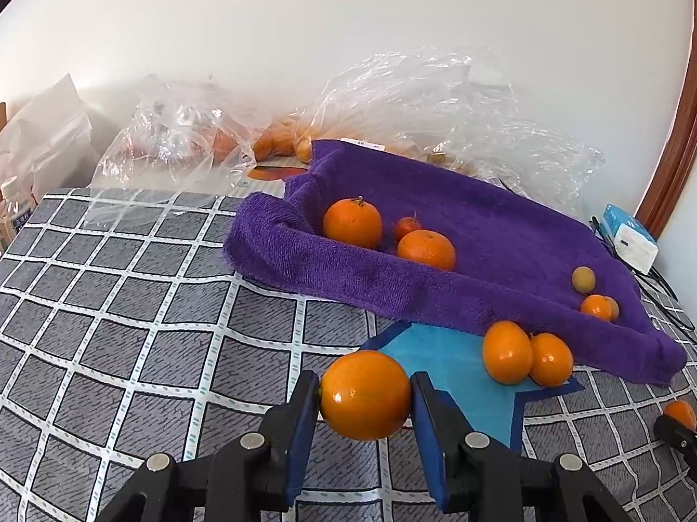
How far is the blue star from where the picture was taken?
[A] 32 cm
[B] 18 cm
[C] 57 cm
B
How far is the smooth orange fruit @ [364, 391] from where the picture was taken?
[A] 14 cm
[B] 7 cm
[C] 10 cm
C
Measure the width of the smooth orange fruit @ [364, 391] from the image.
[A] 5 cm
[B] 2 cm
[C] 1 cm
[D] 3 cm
D
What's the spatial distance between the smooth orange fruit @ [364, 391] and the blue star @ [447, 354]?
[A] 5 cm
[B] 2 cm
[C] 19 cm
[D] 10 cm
D
